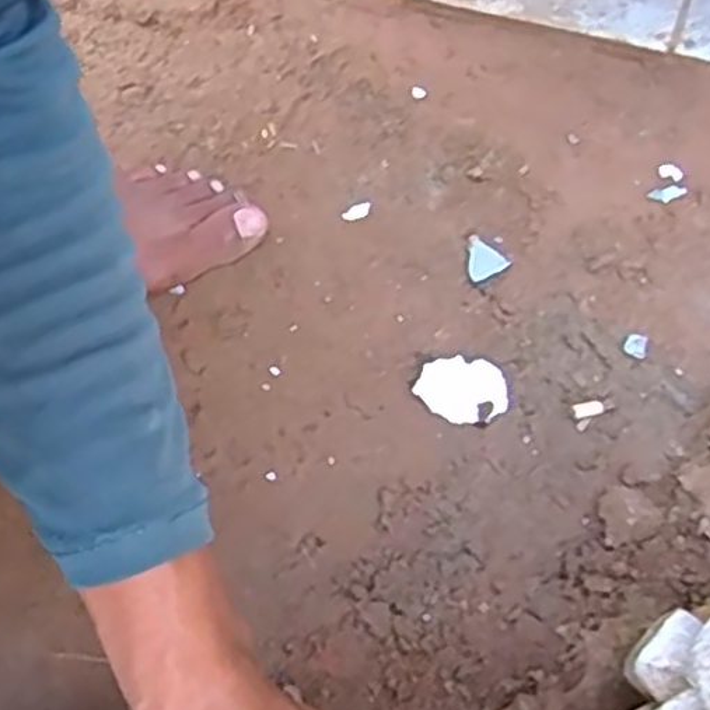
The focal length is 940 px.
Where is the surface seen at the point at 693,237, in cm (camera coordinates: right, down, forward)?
(21.6, -7.5, 58.1)

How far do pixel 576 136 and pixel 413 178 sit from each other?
112 mm

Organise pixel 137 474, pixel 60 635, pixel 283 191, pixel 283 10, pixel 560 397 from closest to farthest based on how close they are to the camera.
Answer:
1. pixel 137 474
2. pixel 60 635
3. pixel 560 397
4. pixel 283 191
5. pixel 283 10

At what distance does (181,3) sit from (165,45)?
0.038 m

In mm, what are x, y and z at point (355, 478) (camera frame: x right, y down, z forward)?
(1, 68, 529)

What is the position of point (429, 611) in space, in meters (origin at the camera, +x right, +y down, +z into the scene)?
(0.039, 0.131, 0.490)

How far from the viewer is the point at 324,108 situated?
2.123 ft

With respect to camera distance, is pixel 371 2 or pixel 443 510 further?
pixel 371 2

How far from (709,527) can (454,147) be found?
294mm

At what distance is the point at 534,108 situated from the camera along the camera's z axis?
2.046ft

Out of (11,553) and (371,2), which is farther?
(371,2)

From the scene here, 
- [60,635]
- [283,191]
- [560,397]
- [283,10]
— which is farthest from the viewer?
[283,10]

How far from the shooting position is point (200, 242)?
1.891 ft

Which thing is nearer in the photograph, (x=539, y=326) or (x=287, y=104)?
(x=539, y=326)

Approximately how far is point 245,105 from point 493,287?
0.220 m

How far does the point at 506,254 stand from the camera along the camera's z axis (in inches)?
23.35

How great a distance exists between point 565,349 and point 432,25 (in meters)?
0.262

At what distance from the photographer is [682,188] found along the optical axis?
58.9 centimetres

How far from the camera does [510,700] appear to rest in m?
0.454

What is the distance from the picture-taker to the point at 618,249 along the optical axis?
583mm

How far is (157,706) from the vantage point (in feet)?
0.998

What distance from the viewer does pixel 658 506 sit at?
0.509 m

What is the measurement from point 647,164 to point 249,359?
288 millimetres
